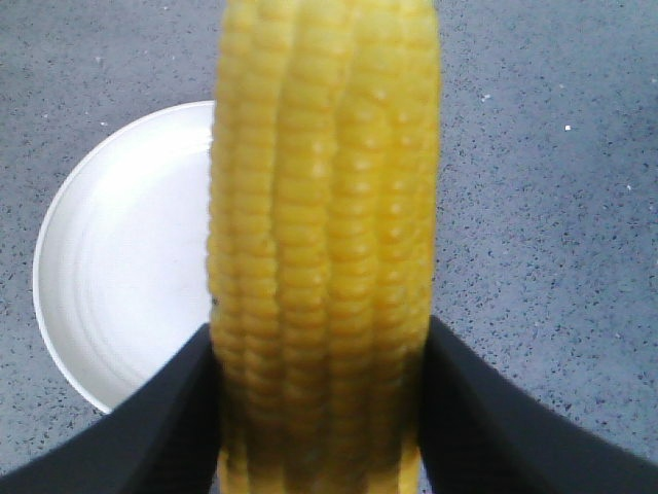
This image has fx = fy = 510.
closest to lens, the point at [557, 31] or the point at [121, 453]	The point at [121, 453].
distance from camera to the point at [357, 225]	9.0 cm.
depth order the point at [176, 107] vs the point at [298, 300] - farther	The point at [176, 107].
est. distance the point at [298, 300] to the point at [357, 225]	1.7 cm.
est. distance the point at [176, 107] to the point at [121, 453]	28.3 cm.
